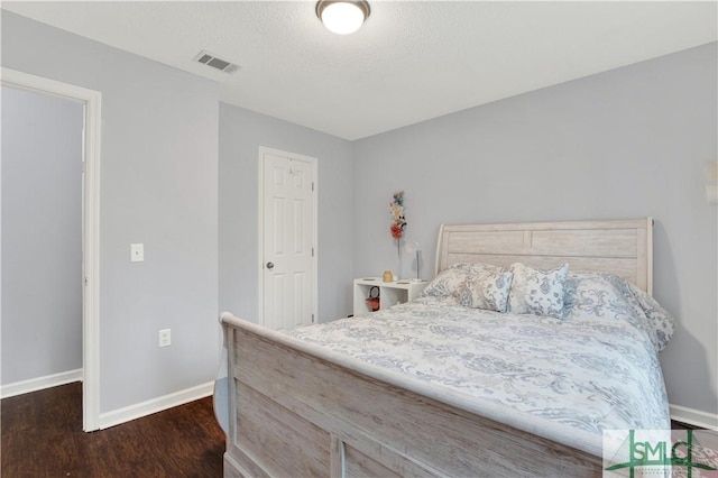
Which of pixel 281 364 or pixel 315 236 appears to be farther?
pixel 315 236

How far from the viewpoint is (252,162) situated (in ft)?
11.6

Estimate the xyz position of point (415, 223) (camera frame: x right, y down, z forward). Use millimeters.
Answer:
(615, -164, 3816)

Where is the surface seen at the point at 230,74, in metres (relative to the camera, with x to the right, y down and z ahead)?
(-0.99, -1.26, 2.70)

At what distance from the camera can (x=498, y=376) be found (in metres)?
1.25

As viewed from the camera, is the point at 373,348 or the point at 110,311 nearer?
the point at 373,348

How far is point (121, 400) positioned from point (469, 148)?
3.42m

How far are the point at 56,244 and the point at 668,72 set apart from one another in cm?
481

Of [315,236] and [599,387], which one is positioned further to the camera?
[315,236]

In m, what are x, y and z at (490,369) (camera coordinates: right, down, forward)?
(0.50, 0.49, 1.32)

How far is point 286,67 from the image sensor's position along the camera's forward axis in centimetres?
259

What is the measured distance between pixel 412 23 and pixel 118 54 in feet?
6.29

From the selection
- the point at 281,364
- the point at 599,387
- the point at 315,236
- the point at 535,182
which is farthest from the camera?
the point at 315,236

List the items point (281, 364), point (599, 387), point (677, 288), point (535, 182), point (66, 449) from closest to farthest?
point (599, 387), point (281, 364), point (66, 449), point (677, 288), point (535, 182)

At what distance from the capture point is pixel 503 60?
8.07 ft

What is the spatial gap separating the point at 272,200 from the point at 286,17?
197 cm

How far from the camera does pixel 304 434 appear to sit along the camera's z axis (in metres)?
1.32

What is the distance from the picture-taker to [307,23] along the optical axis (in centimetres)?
205

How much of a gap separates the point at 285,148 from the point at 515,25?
2457 mm

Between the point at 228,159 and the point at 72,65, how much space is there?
4.36 ft

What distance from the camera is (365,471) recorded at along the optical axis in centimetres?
110

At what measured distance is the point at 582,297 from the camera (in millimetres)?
2244

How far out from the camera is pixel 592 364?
1.40 meters
